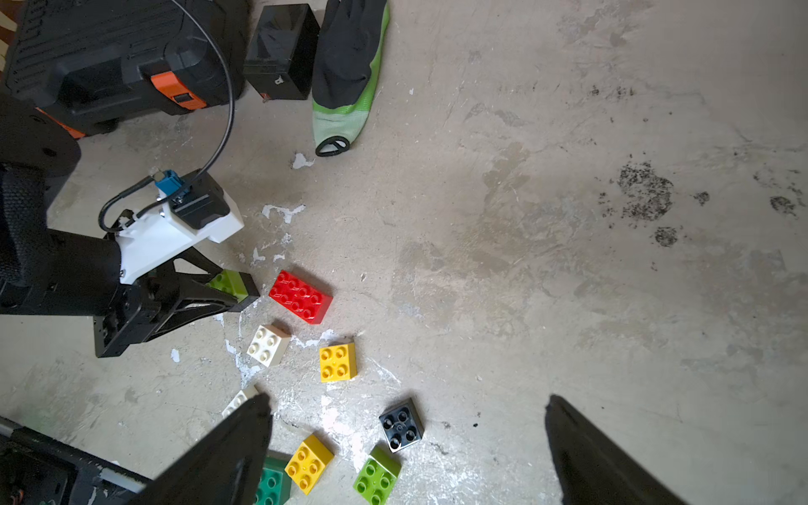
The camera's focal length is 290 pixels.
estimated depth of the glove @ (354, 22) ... 37.2 cm
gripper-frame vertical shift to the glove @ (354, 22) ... Up by 17.2 cm
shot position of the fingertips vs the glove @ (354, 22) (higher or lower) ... Lower
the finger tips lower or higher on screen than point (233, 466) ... Higher
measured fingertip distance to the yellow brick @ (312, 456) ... 24.3 cm
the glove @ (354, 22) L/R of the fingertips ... Left
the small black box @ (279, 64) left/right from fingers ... Left by 15.3 cm
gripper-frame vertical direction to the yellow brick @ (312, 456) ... Down
